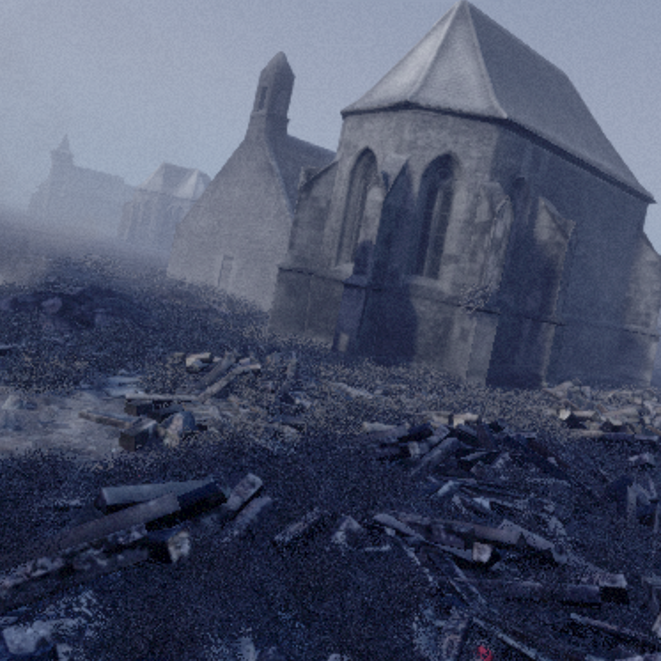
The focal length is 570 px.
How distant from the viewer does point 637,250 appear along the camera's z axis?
69.9 feet

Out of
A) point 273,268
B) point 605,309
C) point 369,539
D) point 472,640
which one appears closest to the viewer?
point 472,640

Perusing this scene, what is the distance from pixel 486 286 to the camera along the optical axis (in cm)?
1439

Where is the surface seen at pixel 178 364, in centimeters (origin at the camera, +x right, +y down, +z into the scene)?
(-281, 54, 1096)

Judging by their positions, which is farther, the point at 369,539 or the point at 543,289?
the point at 543,289

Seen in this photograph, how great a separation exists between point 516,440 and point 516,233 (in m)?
9.51

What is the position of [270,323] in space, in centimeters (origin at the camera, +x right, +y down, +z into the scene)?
(-182, -34, 1788)

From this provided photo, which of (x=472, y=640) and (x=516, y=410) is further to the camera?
(x=516, y=410)

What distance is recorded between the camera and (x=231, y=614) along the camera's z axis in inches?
171

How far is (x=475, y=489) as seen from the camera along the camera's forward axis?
314 inches

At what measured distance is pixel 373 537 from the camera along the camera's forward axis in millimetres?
5685

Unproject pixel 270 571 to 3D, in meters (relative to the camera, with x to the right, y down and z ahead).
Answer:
(-0.47, 1.91, 4.95)

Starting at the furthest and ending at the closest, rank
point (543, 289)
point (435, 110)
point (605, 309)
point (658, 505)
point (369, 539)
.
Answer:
point (605, 309) > point (543, 289) > point (435, 110) > point (658, 505) > point (369, 539)

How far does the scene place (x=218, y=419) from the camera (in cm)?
826

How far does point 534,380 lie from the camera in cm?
1682

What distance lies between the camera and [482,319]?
14699 mm

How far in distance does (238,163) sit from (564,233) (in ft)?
62.5

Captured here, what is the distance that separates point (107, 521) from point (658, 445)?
10.3 metres

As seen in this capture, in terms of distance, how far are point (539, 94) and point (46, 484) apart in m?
18.9

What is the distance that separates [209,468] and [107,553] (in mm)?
2587

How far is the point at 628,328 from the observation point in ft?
70.7

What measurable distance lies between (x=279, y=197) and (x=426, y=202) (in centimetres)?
1152

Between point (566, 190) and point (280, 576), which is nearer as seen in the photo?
point (280, 576)
